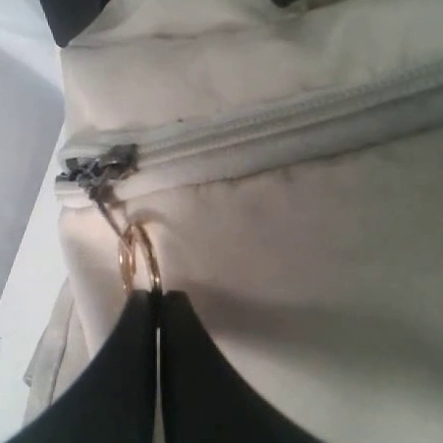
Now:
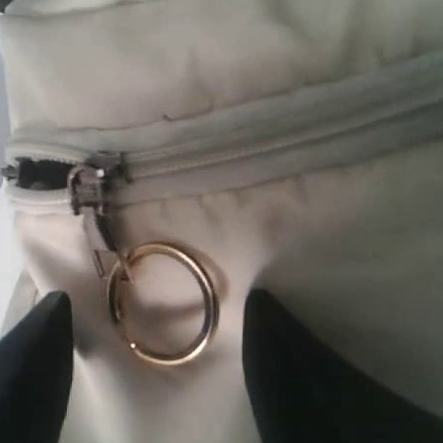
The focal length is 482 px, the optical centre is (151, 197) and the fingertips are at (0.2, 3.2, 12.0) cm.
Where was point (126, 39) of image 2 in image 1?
[157, 61]
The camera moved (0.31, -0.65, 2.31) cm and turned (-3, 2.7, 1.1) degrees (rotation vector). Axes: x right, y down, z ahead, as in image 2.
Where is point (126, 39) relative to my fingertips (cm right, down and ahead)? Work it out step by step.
In image 1: (157, 61)
Lens distortion: small
Corrected for the turn = (157, 61) rotated by (3, -2.7, -1.1) degrees = (131, 33)
Shift in y = 33 - 39 = -6 px, too small to triangulate
Estimated depth ≈ 11.8 cm
Right of the camera = (x - centre x) · depth / focal length = (126 - 151) · 11.8 / 482 = -0.6 cm
Down from the camera = (y - centre y) · depth / focal length = (39 - 197) · 11.8 / 482 = -3.9 cm
From the fingertips = (right, down, depth) - fingertips = (-0.6, -3.9, 11.8) - (0.2, 3.2, 12.0) = (-0.8, -7.1, -0.2) cm
Between the fingers? no
